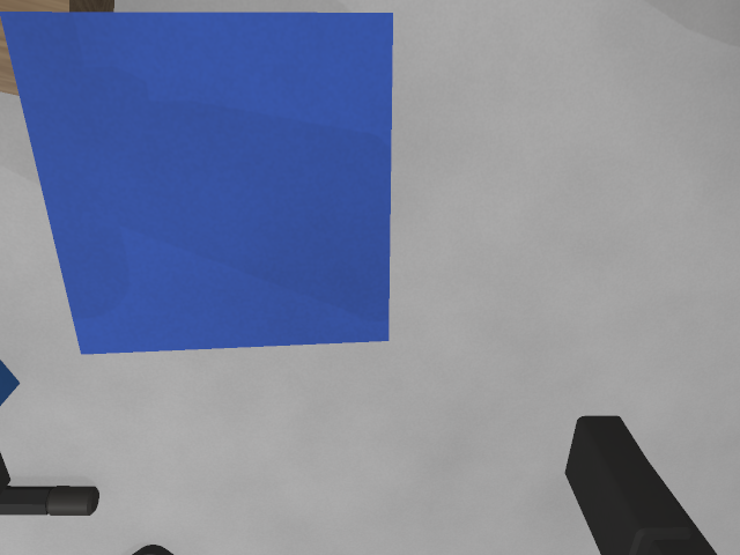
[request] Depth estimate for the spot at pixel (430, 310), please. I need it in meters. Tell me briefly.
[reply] I'd estimate 0.163 m.
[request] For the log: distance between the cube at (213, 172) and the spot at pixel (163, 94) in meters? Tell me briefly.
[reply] My estimate is 0.013 m.
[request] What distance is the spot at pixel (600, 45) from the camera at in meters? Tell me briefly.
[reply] Approximately 0.138 m.
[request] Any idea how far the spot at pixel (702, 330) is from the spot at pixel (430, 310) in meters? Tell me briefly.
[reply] It's about 0.087 m.
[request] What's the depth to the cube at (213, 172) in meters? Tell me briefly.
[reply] 0.088 m.
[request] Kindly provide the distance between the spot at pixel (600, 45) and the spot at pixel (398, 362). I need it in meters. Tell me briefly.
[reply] Somewhere around 0.101 m.
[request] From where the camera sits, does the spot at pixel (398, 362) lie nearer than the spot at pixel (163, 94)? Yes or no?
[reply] No
